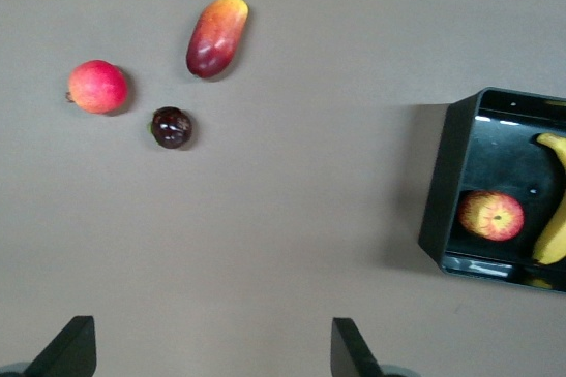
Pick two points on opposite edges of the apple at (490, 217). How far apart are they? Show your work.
Real size ≈ 6.6 cm
Opposite edges: (490, 191), (490, 240)
Size in pixels = 240 - 191 = 49 px
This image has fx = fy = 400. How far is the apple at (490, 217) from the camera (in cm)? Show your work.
Depth = focal length · real size / size in pixels = 400 · 6.6 / 49 = 53.9 cm
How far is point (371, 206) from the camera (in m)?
0.612
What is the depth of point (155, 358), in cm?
66.4
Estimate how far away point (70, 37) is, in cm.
61.1
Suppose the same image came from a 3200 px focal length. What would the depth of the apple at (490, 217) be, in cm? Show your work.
Depth = focal length · real size / size in pixels = 3200 · 6.6 / 49 = 431.0 cm
